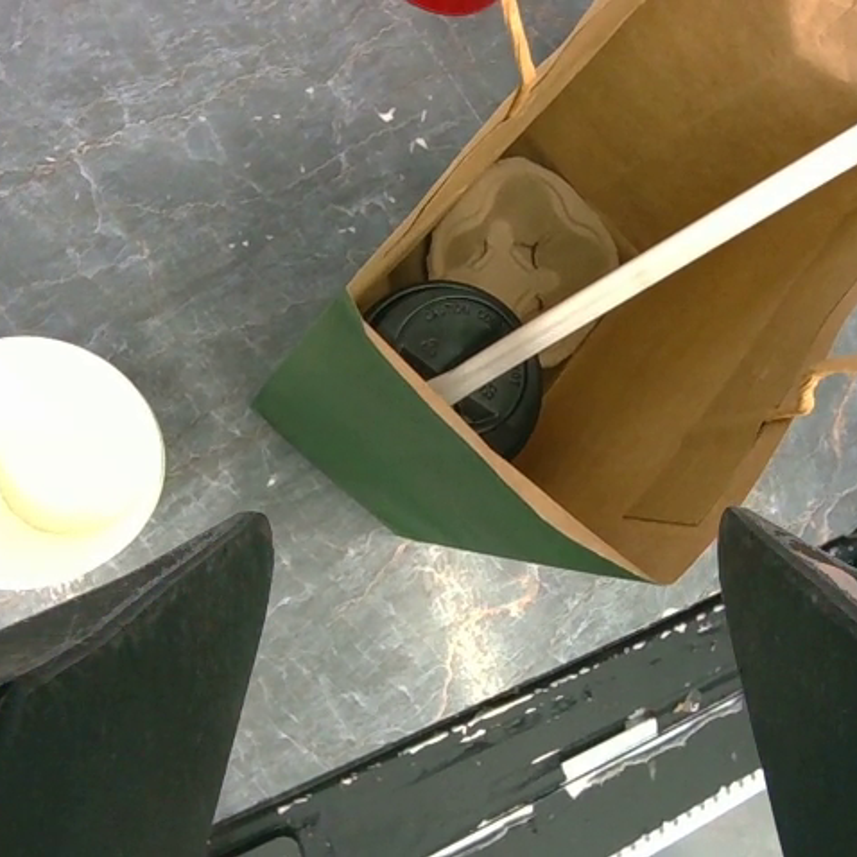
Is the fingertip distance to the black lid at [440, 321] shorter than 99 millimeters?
nope
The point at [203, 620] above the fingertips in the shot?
nope
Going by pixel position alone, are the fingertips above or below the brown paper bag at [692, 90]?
below
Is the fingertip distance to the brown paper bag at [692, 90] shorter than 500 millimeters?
yep
